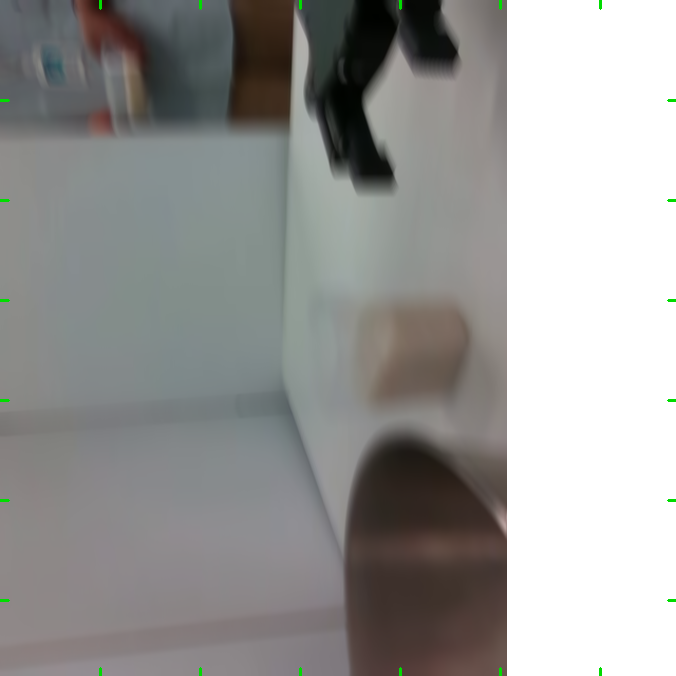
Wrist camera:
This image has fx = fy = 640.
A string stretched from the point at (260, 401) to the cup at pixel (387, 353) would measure 58.7cm.
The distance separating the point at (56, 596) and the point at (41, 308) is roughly 34.8cm.
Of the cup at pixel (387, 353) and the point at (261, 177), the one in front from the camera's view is the cup at pixel (387, 353).
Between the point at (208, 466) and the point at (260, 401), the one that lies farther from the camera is the point at (260, 401).
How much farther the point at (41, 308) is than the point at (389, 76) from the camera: 35.9cm.
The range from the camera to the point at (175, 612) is 61.0cm.
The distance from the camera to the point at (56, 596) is 62.2cm.
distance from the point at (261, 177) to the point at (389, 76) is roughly 35.2cm
